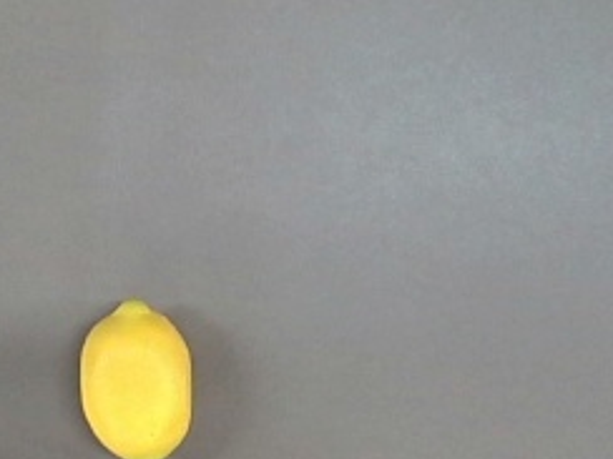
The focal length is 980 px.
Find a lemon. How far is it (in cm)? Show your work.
Pixel: (136, 354)
Edges: (81, 381), (189, 381)
Span in pixels = 189 - 81 = 108 px
Actual span ~ 5.8 cm
Distance = focal length * actual span / span in pixels = 980 * 5.8 / 108 = 52.6 cm
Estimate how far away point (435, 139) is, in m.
0.545
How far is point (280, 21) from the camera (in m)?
0.538
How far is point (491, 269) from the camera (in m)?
0.555
